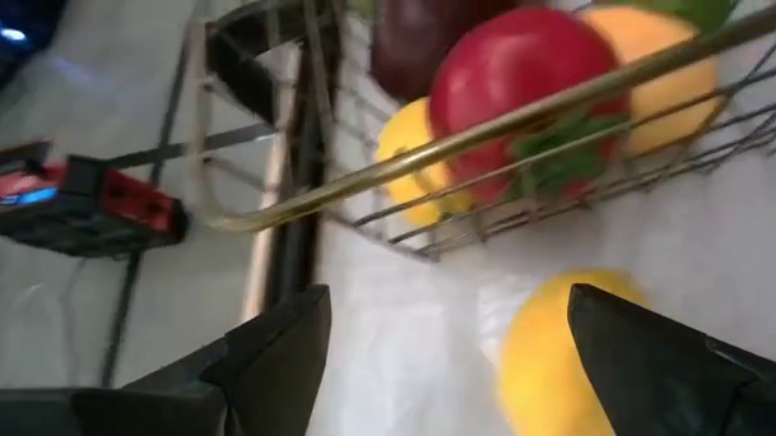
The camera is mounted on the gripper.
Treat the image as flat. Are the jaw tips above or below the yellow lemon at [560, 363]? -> above
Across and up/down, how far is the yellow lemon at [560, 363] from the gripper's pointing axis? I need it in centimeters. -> right: 3.8 centimeters, down: 2.9 centimeters
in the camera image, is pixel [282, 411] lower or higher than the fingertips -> lower
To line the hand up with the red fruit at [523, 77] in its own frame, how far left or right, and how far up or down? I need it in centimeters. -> right: 2.2 centimeters, up: 5.7 centimeters
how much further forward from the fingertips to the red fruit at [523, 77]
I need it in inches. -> 1.2 inches
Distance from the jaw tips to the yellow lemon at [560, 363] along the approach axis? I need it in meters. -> 0.014 meters
